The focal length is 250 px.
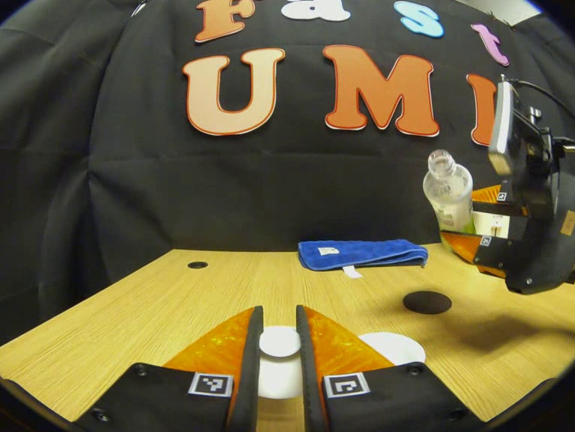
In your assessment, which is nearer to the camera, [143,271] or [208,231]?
[143,271]

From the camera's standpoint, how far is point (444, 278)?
464 millimetres

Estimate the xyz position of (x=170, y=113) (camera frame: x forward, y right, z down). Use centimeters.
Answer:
(59.8, -34.8, -34.7)

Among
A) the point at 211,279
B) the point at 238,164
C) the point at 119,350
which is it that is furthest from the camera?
the point at 238,164

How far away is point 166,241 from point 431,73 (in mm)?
1076

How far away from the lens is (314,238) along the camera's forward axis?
0.727 meters

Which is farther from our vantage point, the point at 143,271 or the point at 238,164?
the point at 238,164

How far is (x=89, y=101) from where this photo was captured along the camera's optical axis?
47.1 centimetres

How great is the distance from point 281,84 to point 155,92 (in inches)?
15.44

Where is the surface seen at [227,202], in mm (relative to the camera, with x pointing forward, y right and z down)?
(698, -179, -46)

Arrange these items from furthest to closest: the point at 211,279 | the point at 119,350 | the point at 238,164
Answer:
the point at 238,164, the point at 211,279, the point at 119,350

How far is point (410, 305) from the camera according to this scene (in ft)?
1.234

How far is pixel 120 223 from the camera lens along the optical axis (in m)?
0.641

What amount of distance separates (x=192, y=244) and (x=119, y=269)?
30.6 centimetres

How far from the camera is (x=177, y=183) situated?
0.662 meters

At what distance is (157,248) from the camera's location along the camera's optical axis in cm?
71.4

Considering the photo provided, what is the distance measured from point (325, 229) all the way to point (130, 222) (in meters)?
0.620

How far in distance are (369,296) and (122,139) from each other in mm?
822

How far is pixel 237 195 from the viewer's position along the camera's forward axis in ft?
2.270

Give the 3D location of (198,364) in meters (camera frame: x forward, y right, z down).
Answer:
(0.079, -0.037, 0.073)

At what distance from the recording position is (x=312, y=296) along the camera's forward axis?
460 mm

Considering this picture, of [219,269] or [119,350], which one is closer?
[119,350]

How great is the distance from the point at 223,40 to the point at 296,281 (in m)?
0.828
